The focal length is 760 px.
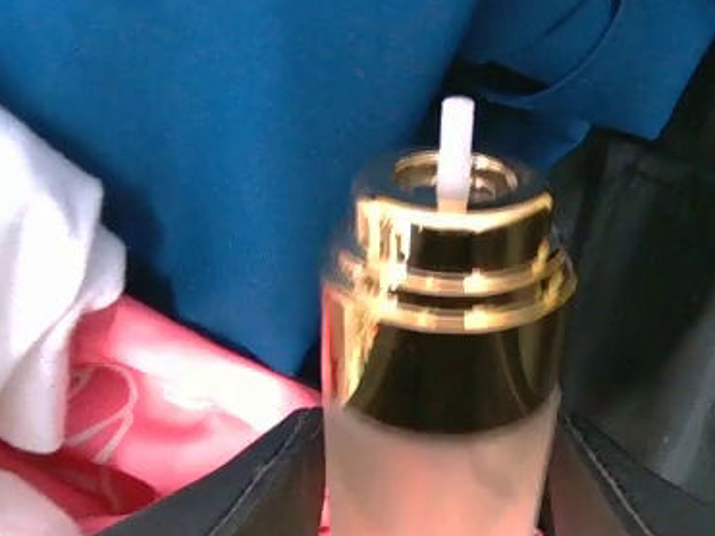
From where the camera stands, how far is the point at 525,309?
10.9 cm

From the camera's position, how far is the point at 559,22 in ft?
0.436

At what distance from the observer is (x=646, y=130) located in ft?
0.484

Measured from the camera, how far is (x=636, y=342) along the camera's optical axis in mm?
162

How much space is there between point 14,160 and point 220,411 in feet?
0.231

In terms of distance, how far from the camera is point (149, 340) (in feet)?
0.585

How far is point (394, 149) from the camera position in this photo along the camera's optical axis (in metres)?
0.133

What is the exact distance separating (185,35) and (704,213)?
0.102m

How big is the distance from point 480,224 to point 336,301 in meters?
0.026

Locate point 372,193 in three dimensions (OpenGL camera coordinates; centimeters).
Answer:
(0.2, 1.0, -10.9)

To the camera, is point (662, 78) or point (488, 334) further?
point (662, 78)

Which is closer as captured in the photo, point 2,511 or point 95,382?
point 2,511

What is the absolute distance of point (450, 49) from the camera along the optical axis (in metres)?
0.124

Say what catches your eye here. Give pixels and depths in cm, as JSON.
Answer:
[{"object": "frosted pink bottle", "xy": [434, 461], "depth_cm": 12.0}]

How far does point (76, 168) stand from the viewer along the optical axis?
0.156 meters

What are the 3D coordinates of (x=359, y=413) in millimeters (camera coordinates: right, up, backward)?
(0, -23, -121)

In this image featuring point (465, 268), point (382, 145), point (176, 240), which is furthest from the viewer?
point (176, 240)

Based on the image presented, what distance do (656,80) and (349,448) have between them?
90 millimetres
